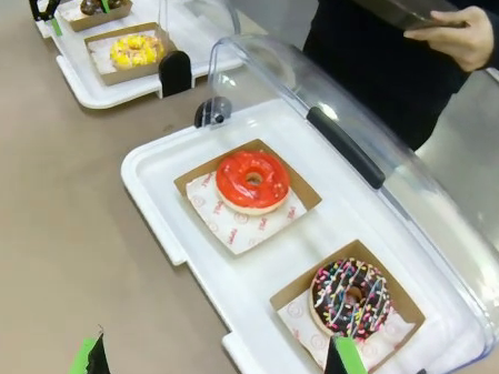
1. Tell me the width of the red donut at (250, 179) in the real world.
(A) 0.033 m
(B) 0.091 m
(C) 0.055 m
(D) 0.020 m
B
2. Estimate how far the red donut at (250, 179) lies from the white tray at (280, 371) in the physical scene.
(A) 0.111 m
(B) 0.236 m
B
